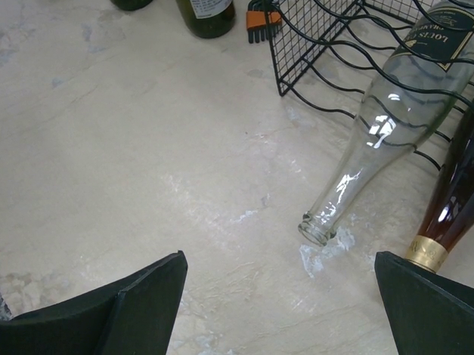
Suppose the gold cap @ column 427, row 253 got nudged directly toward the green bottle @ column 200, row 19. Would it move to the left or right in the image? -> left
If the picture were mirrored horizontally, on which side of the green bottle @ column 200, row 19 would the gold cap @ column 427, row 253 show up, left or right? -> left
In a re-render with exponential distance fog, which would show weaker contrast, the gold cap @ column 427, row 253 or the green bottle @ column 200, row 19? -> the green bottle
